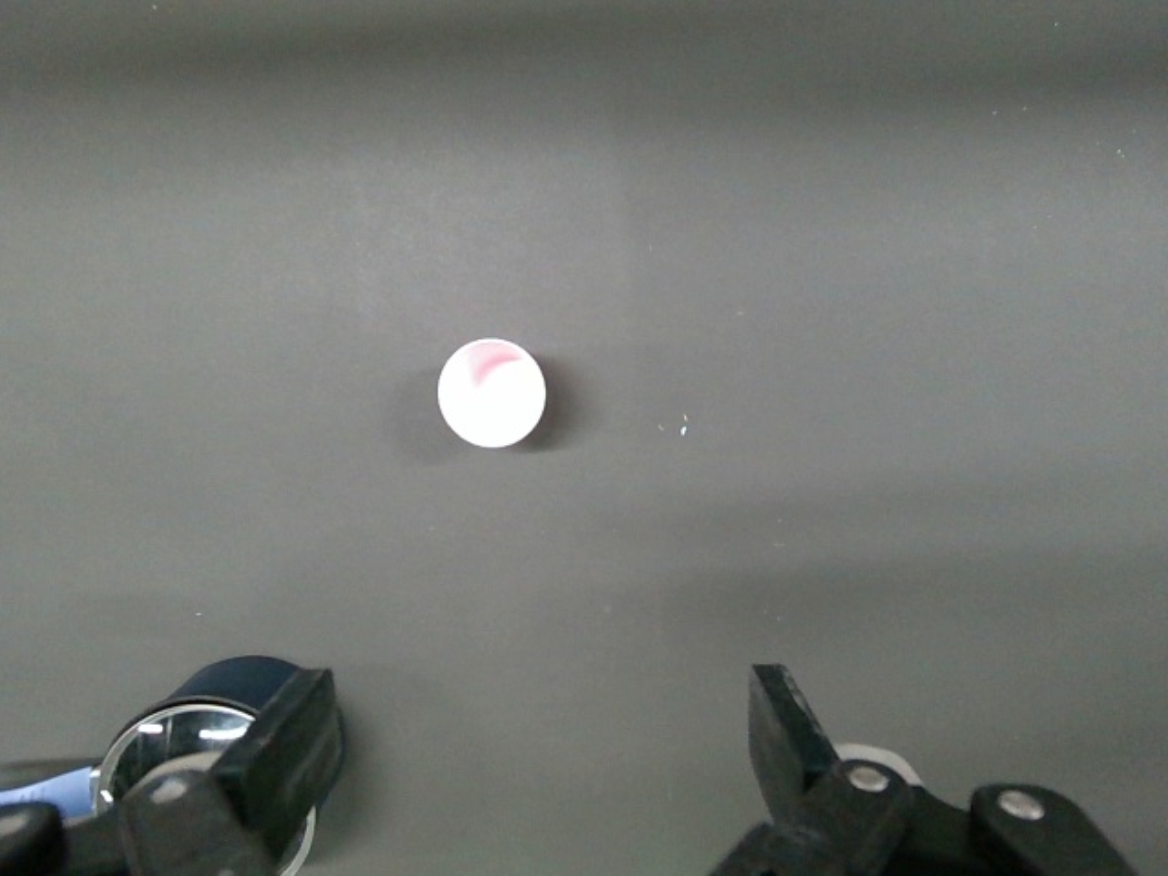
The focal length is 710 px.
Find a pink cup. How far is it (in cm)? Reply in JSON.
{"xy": [491, 395], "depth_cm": 51.8}
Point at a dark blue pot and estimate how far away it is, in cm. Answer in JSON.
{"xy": [201, 716], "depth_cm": 55.3}
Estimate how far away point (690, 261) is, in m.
0.56
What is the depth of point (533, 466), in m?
0.59
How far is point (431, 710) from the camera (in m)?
0.62
